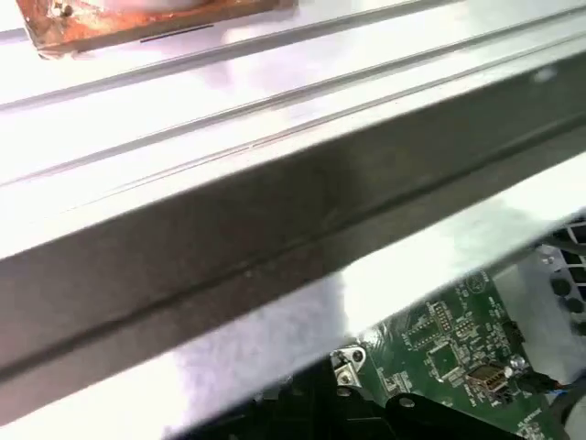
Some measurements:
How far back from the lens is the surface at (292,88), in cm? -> 22.8 centimetres.
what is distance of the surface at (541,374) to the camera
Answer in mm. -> 203 millimetres.
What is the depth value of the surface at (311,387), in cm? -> 11.2 centimetres.
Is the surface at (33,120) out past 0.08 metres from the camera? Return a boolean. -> True
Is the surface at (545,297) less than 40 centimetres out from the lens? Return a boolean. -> True
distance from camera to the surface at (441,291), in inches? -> 8.0 inches.
